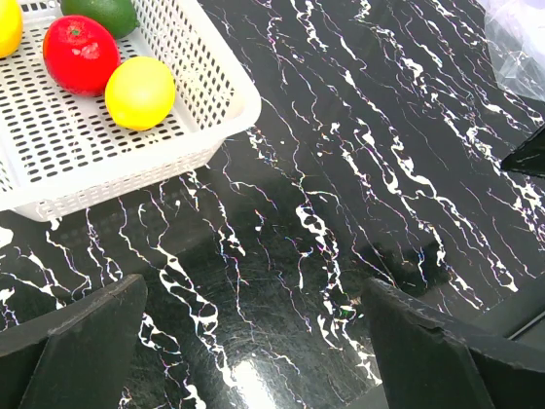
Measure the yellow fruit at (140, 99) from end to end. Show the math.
Real size ≈ 7.3 cm
Edge pixels: (140, 56), (140, 130)
Size in pixels = 130 - 56 = 74 px
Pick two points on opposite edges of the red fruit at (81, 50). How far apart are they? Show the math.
Real size ≈ 7.6 cm
Edge pixels: (61, 84), (98, 22)
Size in pixels = √((98 - 61)² + (84 - 22)²) = 72 px
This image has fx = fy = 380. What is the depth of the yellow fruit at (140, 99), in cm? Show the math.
Distance from the camera = focal length × real size / size in pixels = 380 × 7.3 / 74 = 37.5 cm
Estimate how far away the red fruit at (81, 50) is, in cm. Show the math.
Distance from the camera = focal length × real size / size in pixels = 380 × 7.6 / 72 = 40.1 cm
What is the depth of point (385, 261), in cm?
42.7
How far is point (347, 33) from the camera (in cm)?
59.1
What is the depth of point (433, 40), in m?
0.630
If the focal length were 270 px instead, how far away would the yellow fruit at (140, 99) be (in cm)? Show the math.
Distance from the camera = focal length × real size / size in pixels = 270 × 7.3 / 74 = 26.6 cm
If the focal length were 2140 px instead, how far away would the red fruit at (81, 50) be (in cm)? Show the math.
Distance from the camera = focal length × real size / size in pixels = 2140 × 7.6 / 72 = 225.9 cm
